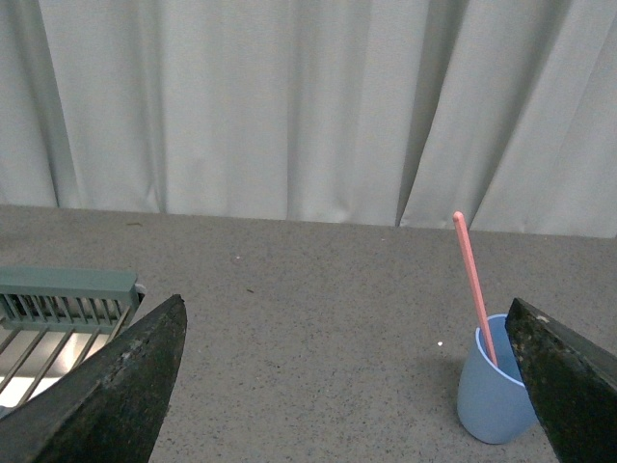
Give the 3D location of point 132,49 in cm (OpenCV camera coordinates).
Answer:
(-24.5, -26.2, 53.3)

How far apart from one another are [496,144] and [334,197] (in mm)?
272

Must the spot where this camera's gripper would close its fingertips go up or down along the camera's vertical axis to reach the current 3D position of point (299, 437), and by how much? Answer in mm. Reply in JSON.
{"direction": "down", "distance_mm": 162}

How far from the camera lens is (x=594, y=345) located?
79mm

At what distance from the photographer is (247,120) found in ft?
1.863

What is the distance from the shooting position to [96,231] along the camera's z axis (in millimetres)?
606

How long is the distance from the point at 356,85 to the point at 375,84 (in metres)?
0.027

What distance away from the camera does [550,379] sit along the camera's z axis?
8.2 centimetres

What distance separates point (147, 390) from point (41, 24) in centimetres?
64.0

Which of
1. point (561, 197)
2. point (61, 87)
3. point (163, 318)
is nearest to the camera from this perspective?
point (163, 318)

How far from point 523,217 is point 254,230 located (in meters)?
0.466

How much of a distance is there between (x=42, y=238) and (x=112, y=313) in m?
0.190

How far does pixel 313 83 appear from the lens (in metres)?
0.551

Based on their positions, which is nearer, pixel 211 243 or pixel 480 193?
pixel 211 243

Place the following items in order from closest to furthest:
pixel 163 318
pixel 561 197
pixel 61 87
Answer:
pixel 163 318
pixel 61 87
pixel 561 197

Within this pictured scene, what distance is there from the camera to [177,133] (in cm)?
58.3

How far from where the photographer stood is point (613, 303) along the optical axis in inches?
21.32

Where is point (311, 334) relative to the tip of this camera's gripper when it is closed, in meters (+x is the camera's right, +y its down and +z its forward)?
(-0.004, 0.092, 0.351)

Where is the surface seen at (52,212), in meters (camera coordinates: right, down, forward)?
(-0.432, -0.042, 0.644)

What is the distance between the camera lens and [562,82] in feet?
1.749

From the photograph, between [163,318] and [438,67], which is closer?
[163,318]

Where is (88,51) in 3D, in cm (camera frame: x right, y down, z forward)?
(-30.1, -25.4, 52.1)

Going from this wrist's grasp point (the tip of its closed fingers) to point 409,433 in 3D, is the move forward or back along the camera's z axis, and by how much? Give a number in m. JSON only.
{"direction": "forward", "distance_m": 0.259}

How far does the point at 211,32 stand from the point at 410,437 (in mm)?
533

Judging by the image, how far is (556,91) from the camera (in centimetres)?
54.0

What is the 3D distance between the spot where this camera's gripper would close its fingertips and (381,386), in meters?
0.334
